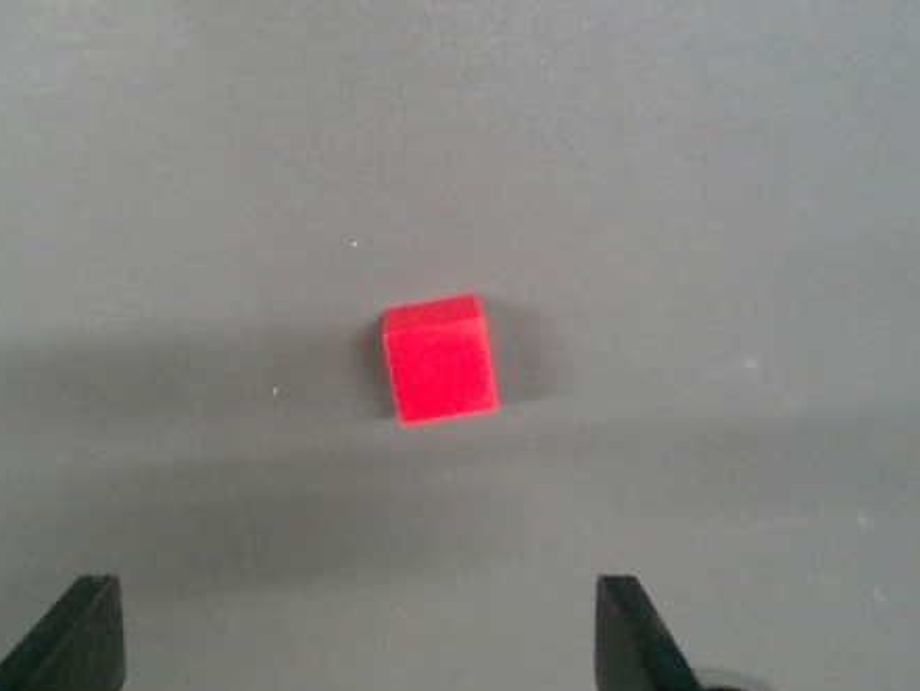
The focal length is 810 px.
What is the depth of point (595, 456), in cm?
33.3
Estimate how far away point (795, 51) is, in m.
0.295
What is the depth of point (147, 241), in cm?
31.1
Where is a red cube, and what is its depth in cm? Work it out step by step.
Location: (439, 358)
Endpoints: (429, 303), (448, 416)
Apparent span = √((448 − 429)² + (416 − 303)²) = 115 px
Real span ≈ 4.3 cm
Depth = focal length × real span ÷ apparent span = 810 × 4.3 ÷ 115 = 30.3 cm
